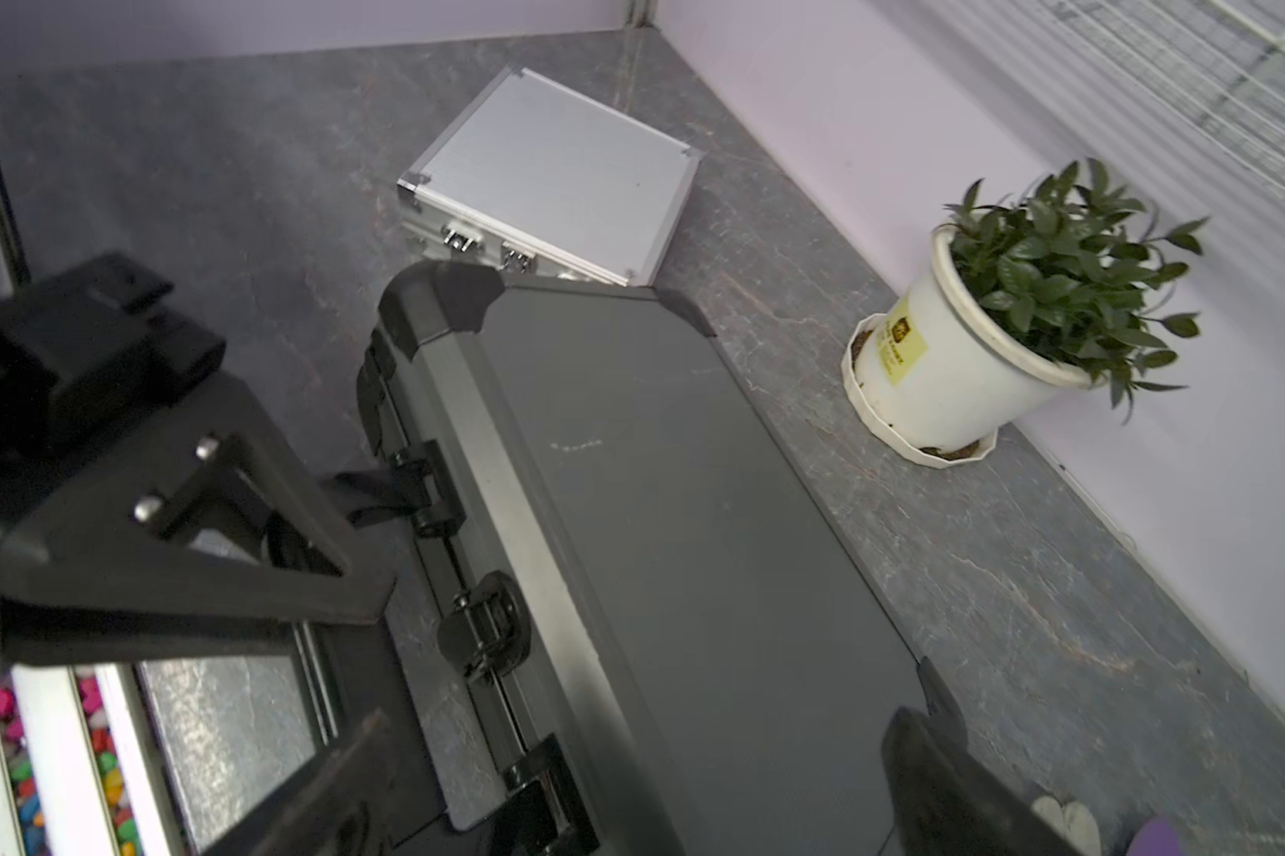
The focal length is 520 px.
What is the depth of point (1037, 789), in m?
0.374
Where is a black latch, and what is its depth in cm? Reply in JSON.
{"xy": [542, 800], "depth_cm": 17.4}
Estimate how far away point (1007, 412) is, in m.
0.418
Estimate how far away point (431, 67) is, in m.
0.567
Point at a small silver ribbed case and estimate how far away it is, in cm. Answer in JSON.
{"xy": [559, 201], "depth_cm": 42.9}
